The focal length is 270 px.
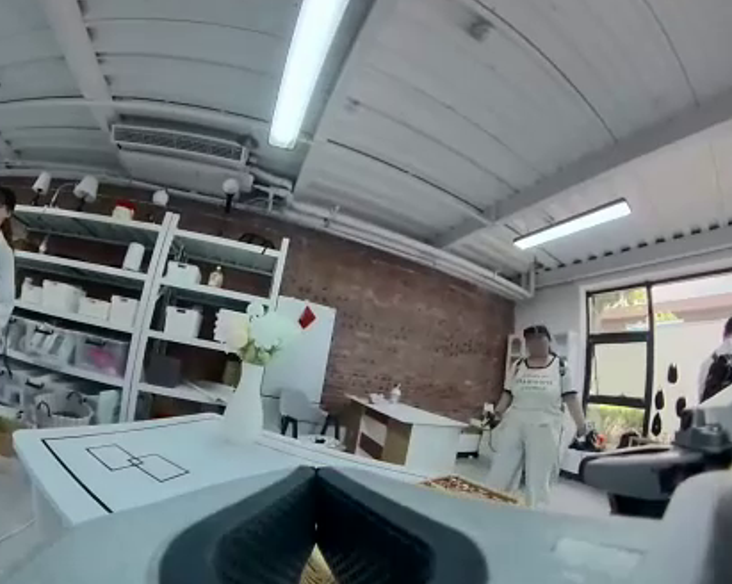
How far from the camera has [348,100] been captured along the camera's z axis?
74.04 inches

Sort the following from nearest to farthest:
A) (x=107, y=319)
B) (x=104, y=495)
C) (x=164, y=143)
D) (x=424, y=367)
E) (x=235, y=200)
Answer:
1. (x=104, y=495)
2. (x=107, y=319)
3. (x=164, y=143)
4. (x=235, y=200)
5. (x=424, y=367)

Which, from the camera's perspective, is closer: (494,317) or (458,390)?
(458,390)

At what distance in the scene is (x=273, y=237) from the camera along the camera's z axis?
9.419 feet

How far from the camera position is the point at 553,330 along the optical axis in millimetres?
3767

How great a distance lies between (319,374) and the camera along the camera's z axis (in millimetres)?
2152

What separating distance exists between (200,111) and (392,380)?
10.899 ft

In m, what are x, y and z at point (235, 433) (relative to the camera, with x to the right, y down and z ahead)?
(-0.304, 0.336, 0.532)

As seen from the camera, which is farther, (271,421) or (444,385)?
(444,385)

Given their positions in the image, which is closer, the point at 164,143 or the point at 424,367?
the point at 164,143

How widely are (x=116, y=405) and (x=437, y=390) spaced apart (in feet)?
11.58

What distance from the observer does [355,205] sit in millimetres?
3261

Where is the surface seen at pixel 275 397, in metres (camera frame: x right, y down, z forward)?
(-0.713, 0.843, 1.944)

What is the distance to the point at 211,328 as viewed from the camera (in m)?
2.28

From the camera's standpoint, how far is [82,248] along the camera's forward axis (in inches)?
73.78

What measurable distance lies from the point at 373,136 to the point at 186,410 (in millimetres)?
2947

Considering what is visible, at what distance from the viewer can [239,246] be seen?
2.06 meters

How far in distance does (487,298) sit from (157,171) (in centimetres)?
461.9

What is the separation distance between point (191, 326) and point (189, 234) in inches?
30.31

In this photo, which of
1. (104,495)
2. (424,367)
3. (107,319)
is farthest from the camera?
(424,367)

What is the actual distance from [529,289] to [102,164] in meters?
5.96

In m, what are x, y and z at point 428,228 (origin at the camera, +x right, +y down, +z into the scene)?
(0.814, -0.826, 3.555)

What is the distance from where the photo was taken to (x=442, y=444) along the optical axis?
1767mm
